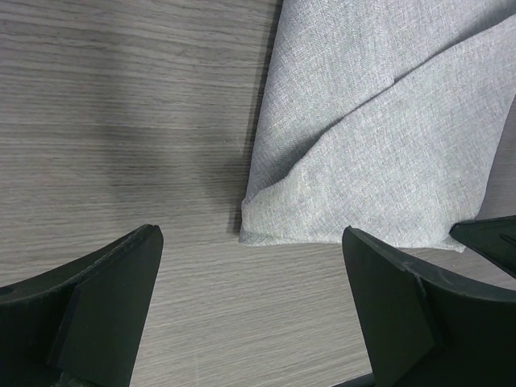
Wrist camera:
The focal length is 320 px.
Distance from the jaw tips to the light grey cloth at <389, 93> along the approach axis? Measure in centimeters.

12.4 centimeters

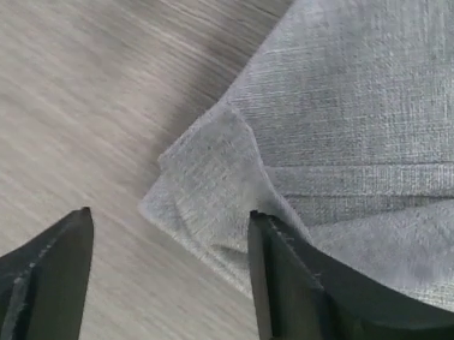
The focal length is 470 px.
Distance from the jaw tips to the light grey cloth at <390, 123> along the approach axis? Measure in centimeters.

2.7 centimeters

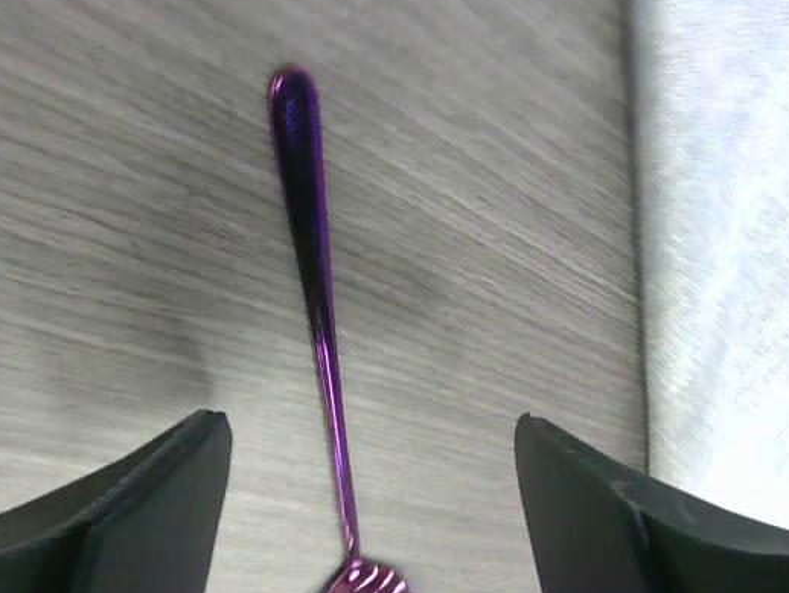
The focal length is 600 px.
Distance from the jaw tips to the light grey cloth at <754, 80> along the approach axis? Measure in centimeters.

9.8 centimeters

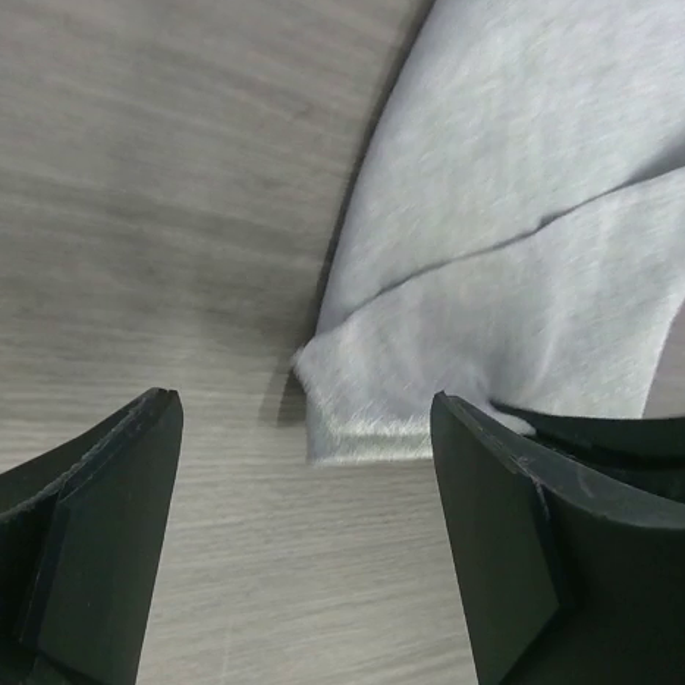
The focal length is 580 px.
Distance from the jaw tips to the light grey cloth at <572, 138> along the approach axis? Measure in centimeters.

16.1 centimeters

